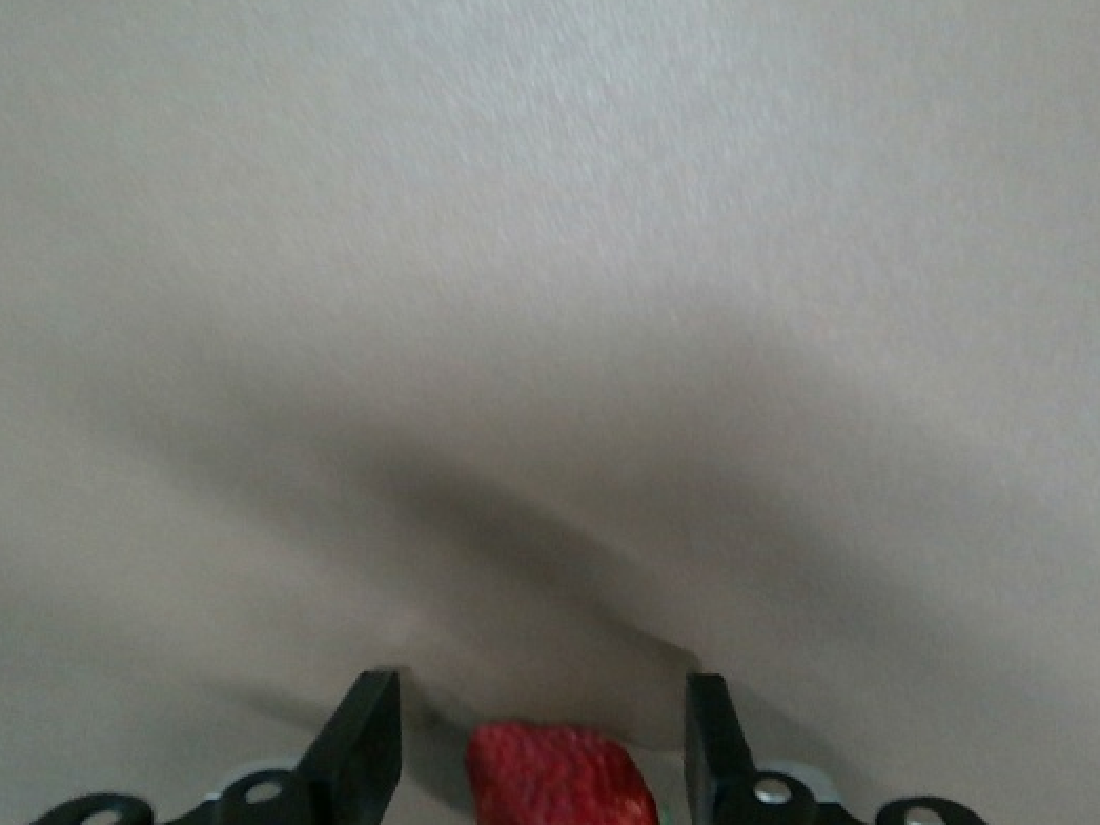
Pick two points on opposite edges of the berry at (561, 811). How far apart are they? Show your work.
Actual size: about 3.5 cm
Edges: (476, 811), (663, 811)
Apparent size = 663 - 476 = 187 px
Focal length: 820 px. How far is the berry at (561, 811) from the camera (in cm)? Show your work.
Depth = focal length * actual size / apparent size = 820 * 3.5 / 187 = 15.3 cm
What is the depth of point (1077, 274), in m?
0.138
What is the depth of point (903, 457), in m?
0.144
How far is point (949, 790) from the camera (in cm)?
15.4
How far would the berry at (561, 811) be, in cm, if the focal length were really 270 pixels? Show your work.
Depth = focal length * actual size / apparent size = 270 * 3.5 / 187 = 5.1 cm
